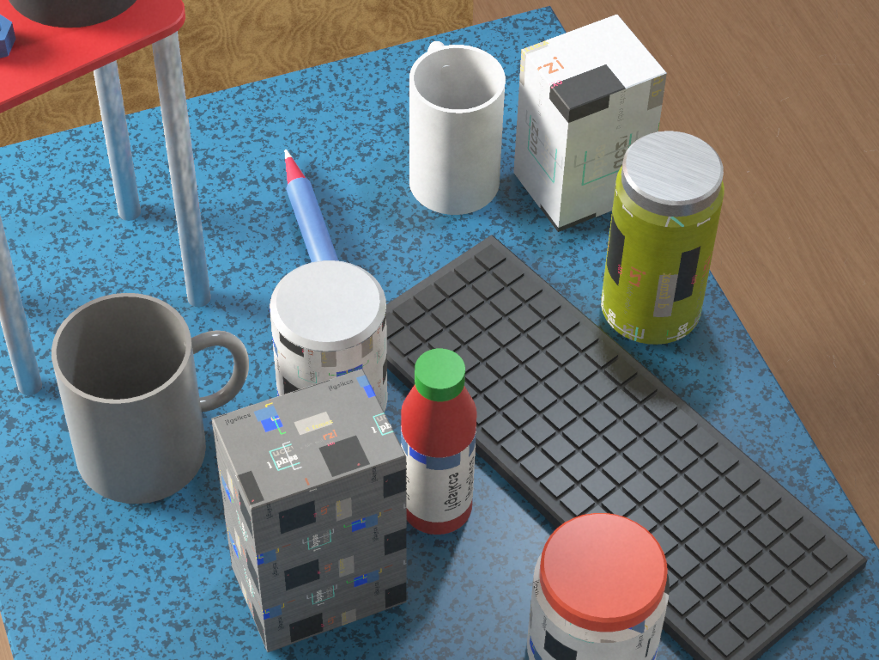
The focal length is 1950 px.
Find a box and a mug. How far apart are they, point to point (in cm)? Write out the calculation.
Box: at (583, 117), depth ~ 133.9 cm
Mug: at (451, 137), depth ~ 137.1 cm
Gap across the image ~ 9.0 cm
Depth gap = 137.1 - 133.9 = 3.2 cm
Straight-line distance = sqrt(gap across the image**2 + depth gap**2) = sqrt(9.0**2 + 3.2**2) = 9.6 cm
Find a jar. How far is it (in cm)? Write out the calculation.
Location: (598, 592)
Edge pixels: (532, 586), (669, 586)
Size in pixels = 669 - 532 = 137 px
Real size ~ 8.0 cm
Depth = focal length * real size / size in pixels = 1950 * 8.0 / 137 = 113.9 cm
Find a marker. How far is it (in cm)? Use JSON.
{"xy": [308, 214], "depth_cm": 140.9}
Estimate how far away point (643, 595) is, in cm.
112.3
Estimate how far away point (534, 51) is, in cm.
135.9
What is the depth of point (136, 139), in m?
1.478
